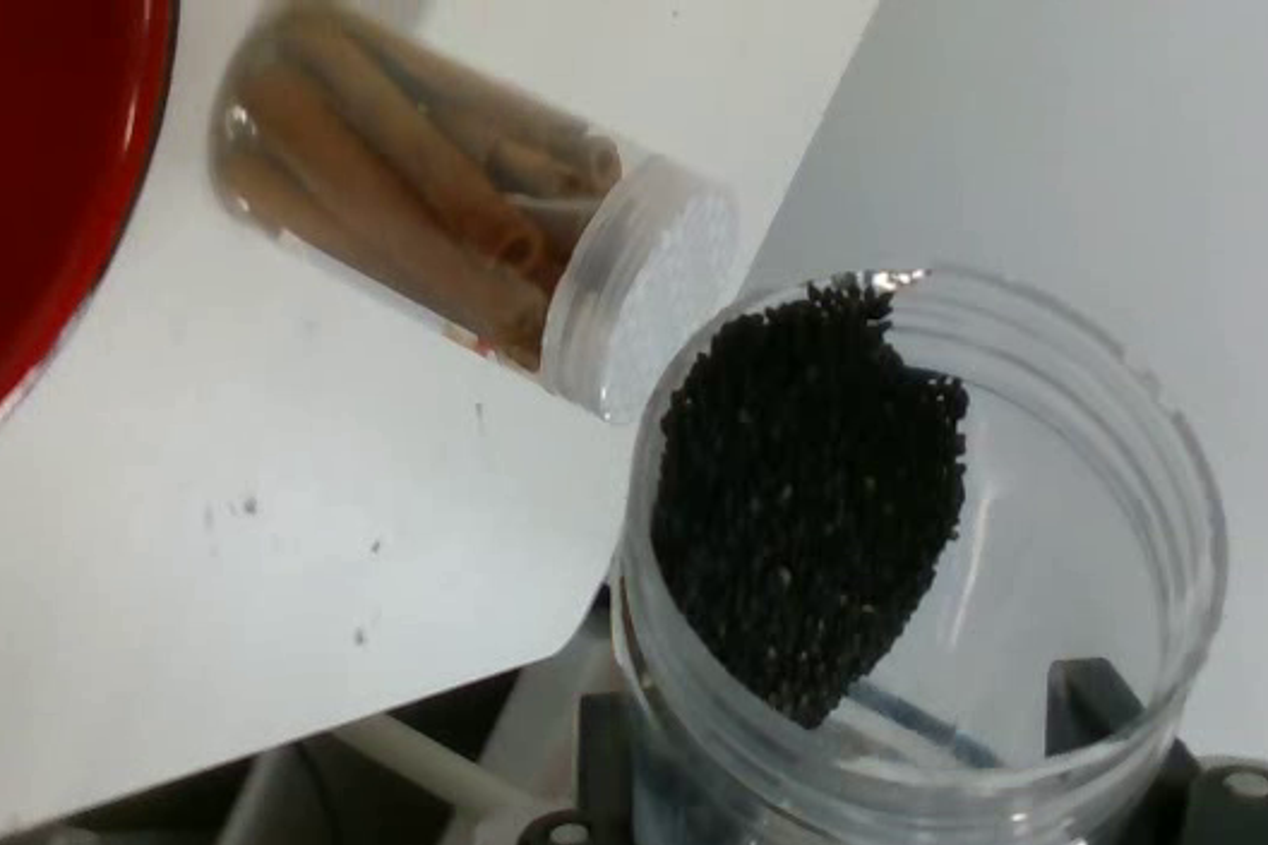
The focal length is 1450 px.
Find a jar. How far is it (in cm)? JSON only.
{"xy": [558, 250], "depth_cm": 33.1}
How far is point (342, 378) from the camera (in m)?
0.474
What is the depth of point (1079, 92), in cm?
92.3
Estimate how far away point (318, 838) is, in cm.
140.9
